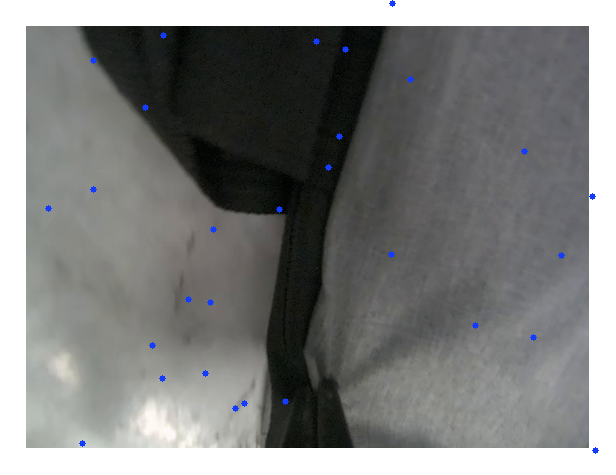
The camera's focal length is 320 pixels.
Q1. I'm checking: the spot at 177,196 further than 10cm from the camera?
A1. nope

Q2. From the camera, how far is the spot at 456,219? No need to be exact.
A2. 8cm

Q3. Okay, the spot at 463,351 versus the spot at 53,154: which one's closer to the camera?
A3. the spot at 53,154

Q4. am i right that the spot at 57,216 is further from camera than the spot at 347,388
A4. nope

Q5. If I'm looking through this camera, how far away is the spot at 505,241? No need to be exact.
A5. 9cm

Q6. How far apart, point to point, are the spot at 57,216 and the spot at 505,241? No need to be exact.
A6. 11cm

